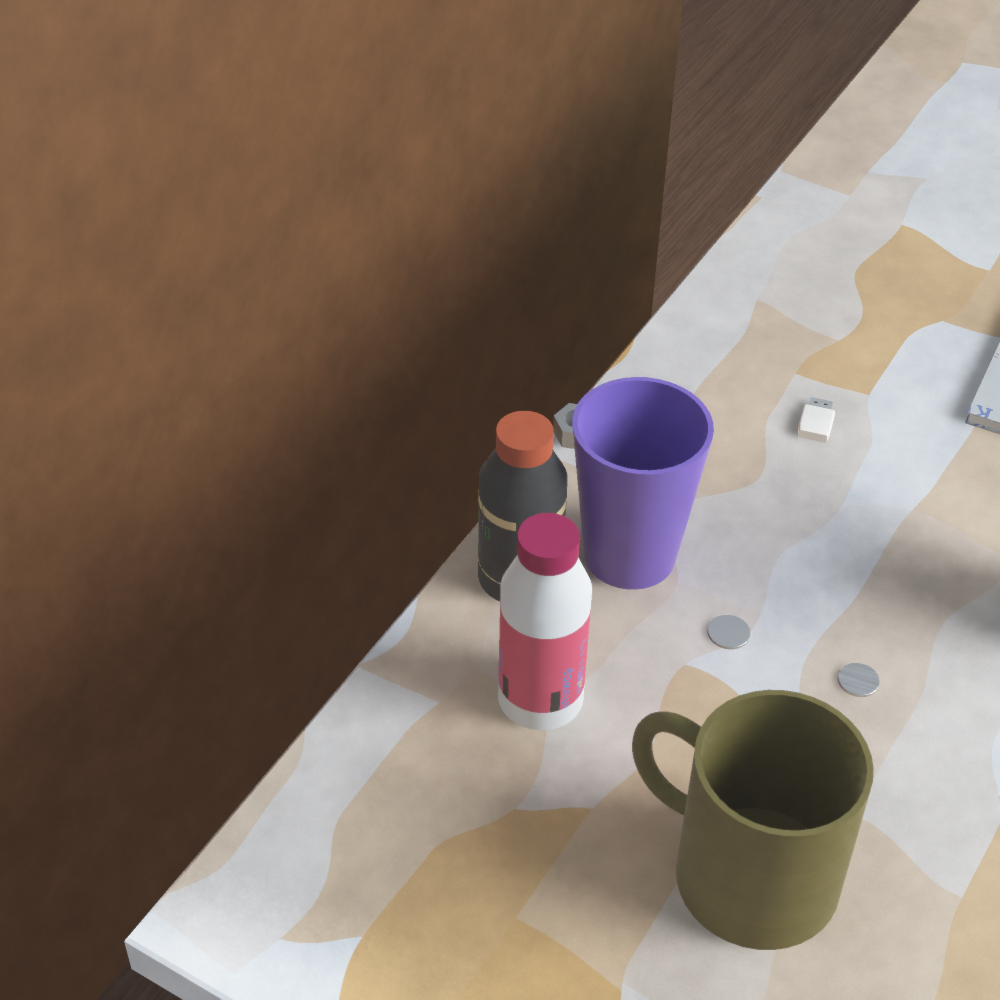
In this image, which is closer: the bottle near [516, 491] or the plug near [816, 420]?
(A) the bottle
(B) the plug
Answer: A
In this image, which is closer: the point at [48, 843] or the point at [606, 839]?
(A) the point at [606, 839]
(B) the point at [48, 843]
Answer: A
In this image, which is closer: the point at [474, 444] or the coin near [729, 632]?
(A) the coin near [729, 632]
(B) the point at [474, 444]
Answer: A
